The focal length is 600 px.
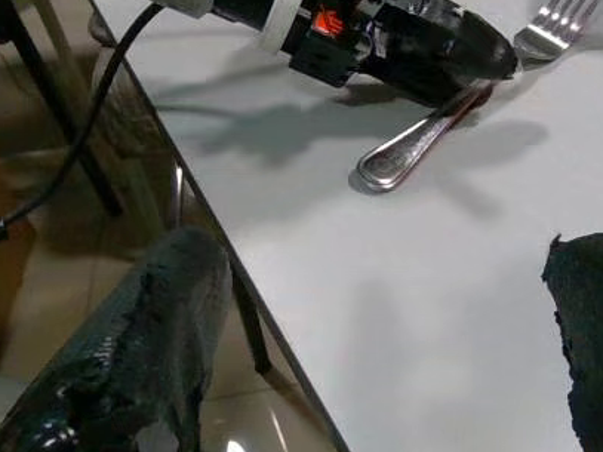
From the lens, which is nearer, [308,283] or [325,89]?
[308,283]

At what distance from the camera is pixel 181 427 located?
77 mm

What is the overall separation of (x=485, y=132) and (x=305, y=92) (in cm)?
9.6

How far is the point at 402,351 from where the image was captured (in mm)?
215

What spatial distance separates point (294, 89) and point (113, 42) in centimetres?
13.6

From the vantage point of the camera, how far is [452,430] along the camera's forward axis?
19.4 centimetres

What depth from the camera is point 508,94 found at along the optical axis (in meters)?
0.30

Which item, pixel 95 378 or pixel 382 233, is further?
pixel 382 233

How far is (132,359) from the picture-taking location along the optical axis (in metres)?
0.07

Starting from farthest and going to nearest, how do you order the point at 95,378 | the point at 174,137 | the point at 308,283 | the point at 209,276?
the point at 174,137
the point at 308,283
the point at 209,276
the point at 95,378

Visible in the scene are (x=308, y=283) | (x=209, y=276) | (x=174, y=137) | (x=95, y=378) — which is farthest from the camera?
(x=174, y=137)

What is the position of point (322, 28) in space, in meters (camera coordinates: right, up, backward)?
(0.009, 0.085, -0.258)

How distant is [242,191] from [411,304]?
3.77 inches

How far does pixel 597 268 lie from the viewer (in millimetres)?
81

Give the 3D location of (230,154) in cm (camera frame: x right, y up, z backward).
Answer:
(-3.4, 3.4, -29.5)

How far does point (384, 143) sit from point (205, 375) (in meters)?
0.21

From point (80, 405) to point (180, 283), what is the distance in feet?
0.08

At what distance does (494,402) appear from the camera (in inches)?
7.75

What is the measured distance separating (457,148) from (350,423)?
0.454ft

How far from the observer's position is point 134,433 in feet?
0.22

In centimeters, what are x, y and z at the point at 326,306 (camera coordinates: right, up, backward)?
(1.0, -3.0, -23.2)

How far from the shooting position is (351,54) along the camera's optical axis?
266 mm

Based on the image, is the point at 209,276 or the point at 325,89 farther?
the point at 325,89
